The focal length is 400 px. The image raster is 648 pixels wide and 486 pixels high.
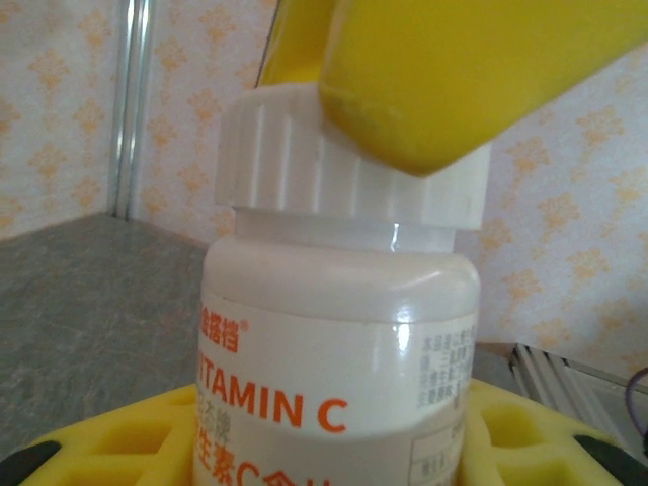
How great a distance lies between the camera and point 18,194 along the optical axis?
537mm

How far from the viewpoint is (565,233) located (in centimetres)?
58.0

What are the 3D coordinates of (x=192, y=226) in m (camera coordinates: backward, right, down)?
(-0.718, -0.228, -0.032)

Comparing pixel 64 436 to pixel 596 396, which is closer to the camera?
pixel 64 436

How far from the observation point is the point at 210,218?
0.705 meters

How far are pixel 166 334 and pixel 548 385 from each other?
1.671 feet

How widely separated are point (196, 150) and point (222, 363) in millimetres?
668

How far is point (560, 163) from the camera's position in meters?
0.555

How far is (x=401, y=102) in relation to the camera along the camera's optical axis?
4.3 cm

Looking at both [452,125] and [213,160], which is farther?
[213,160]

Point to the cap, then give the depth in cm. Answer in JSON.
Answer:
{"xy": [295, 167], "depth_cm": 5.3}

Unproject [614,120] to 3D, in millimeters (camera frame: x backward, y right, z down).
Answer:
(-526, 393, -164)

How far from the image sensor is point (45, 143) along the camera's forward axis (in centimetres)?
55.2

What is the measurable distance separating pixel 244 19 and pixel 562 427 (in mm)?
661

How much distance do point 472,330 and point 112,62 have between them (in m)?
0.721

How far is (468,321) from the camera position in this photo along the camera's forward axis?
0.060 metres

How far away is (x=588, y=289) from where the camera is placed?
1.953ft

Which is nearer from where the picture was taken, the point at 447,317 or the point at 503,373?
the point at 447,317
